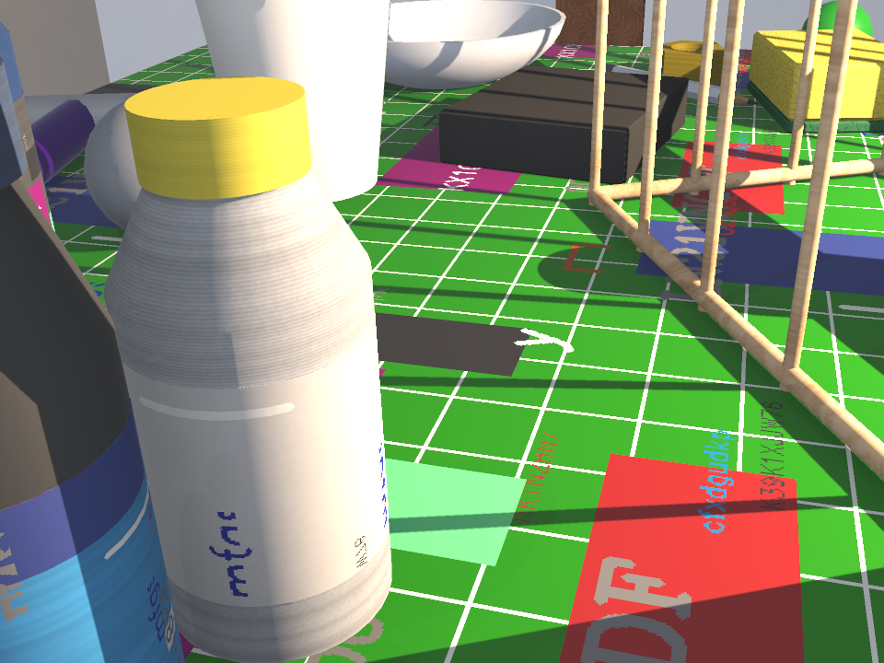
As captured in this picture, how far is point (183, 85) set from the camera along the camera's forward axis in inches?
6.79

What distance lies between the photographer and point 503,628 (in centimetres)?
19.8

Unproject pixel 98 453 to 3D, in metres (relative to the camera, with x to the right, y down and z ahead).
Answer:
(-0.046, 0.016, 0.129)

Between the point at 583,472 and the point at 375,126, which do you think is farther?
the point at 375,126

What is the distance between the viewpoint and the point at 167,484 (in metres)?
0.177

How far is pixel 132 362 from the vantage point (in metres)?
0.168

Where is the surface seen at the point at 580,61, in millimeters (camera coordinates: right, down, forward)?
(96, -188, 673)

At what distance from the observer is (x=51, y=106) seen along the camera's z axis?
50.6 centimetres

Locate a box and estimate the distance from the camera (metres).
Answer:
(558, 123), 0.440 metres

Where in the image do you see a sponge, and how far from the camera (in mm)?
[784, 75], 507 mm

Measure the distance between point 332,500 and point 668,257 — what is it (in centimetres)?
20.3

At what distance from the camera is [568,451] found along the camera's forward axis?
25.4 cm

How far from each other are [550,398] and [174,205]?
146 mm

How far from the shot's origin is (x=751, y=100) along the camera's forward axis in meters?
0.541

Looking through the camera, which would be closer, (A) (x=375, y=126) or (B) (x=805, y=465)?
(B) (x=805, y=465)

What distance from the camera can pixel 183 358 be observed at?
0.161m

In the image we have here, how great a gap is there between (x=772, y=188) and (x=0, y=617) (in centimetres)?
38.0

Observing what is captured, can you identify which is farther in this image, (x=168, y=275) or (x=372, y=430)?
(x=372, y=430)

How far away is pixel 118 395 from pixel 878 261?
0.305 metres
